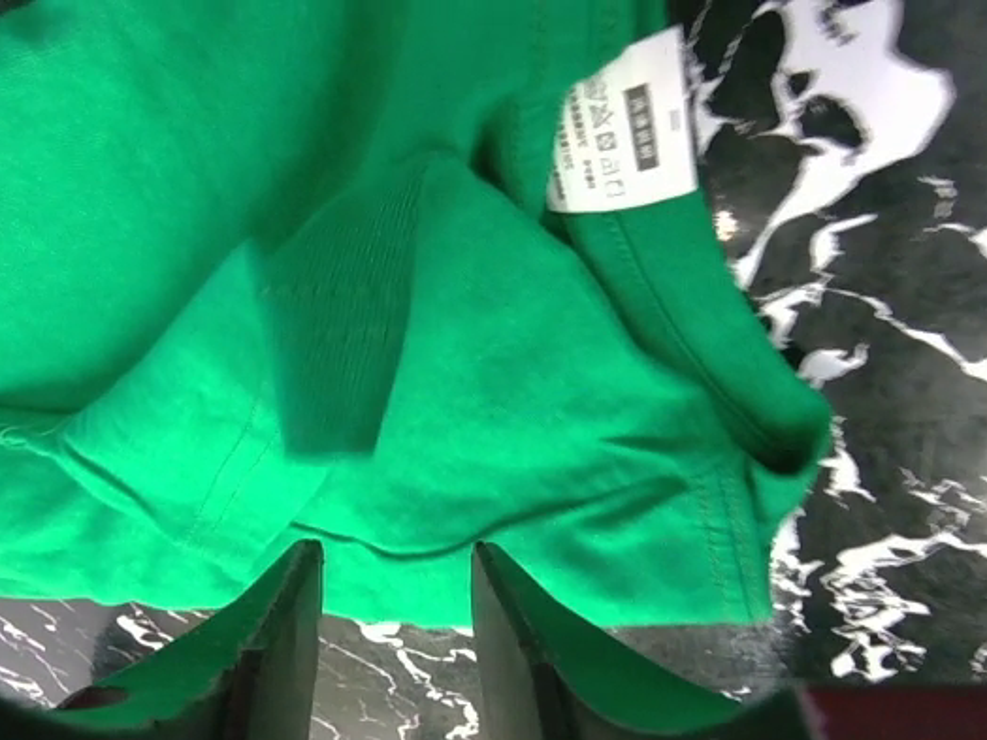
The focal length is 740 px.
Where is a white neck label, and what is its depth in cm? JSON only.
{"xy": [622, 136], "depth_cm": 13.1}
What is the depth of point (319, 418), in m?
0.090
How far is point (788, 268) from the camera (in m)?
0.155
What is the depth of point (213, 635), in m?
0.096
